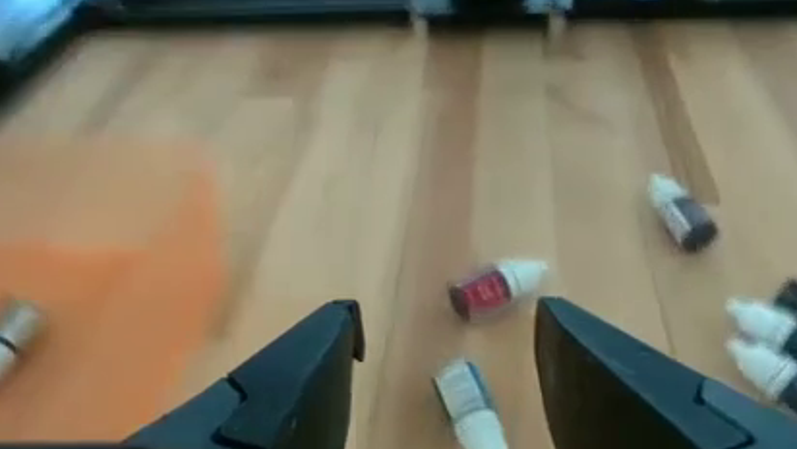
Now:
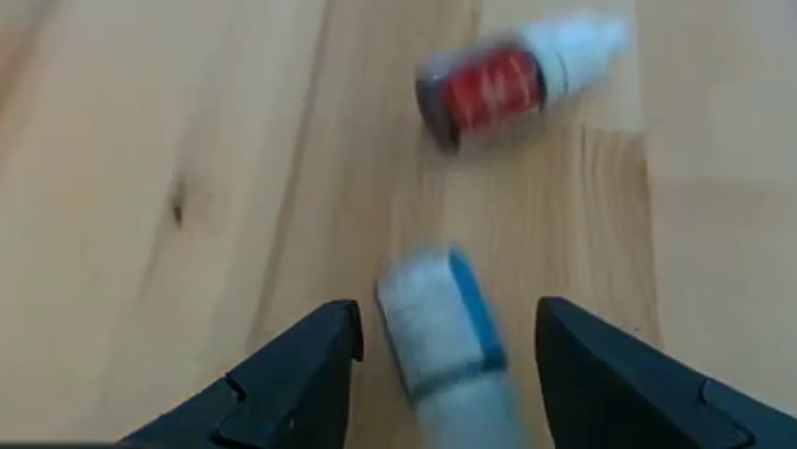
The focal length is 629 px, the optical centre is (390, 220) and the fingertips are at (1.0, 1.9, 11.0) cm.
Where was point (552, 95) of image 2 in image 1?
[513, 295]
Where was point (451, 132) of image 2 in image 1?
[466, 311]
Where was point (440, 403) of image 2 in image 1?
[464, 422]
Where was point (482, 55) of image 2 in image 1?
[480, 274]
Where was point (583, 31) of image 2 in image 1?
[528, 265]
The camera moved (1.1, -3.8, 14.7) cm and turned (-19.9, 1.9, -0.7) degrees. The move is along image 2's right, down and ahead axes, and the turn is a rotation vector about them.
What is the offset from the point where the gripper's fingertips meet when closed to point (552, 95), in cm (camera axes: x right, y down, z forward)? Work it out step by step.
Same point in image 1: (513, 295)
Lens distortion: small
Corrected for the turn = (513, 295) rotated by (19.9, -1.9, 0.7) degrees = (494, 75)
Shift in x = 494 - 552 = -58 px
Pixels from centre = 494 - 390 = 104 px
Depth = (focal length * move right - pixels from centre * move ahead) / shift = (629 * 1.1 - 104 * 14.7) / (-58) = (691.9 - 1528.8) / (-58) = -836.9 / (-58) = 14.4 cm
Right of the camera = (x - centre x) * depth / focal length = (552 - 390) * 14.4 / 629 = 3.7 cm
Down from the camera = (y - centre y) * depth / focal length = (95 - 220) * 14.4 / 629 = -2.9 cm
From the fingertips = (right, down, depth) - fingertips = (3.7, -2.9, 14.4) - (1.0, 1.9, 11.0) = (2.7, -4.8, 3.4) cm
Would the fingertips close on that exact spot? no
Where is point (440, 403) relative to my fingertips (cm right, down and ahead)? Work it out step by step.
Same point in image 1: (464, 422)
Lens distortion: small
Corrected for the turn = (464, 422) rotated by (19.9, -1.9, 0.7) degrees = (439, 197)
Shift in y = 197 - 403 = -206 px
Pixels from centre = 197 - 220 = -23 px
Depth = (focal length * move down - pixels from centre * move ahead) / shift = (629 * (-3.8) - (-23) * 14.7) / (-206) = (-2390.2 - (-338.1)) / (-206) = -2052.1 / (-206) = 10.0 cm
Right of the camera = (x - centre x) * depth / focal length = (440 - 390) * 10.0 / 629 = 0.8 cm
Down from the camera = (y - centre y) * depth / focal length = (403 - 220) * 10.0 / 629 = 2.9 cm
From the fingertips = (right, down, depth) - fingertips = (0.8, 2.9, 10.0) - (1.0, 1.9, 11.0) = (-0.2, 1.0, -1.0) cm
Would the fingertips close on that exact spot? yes
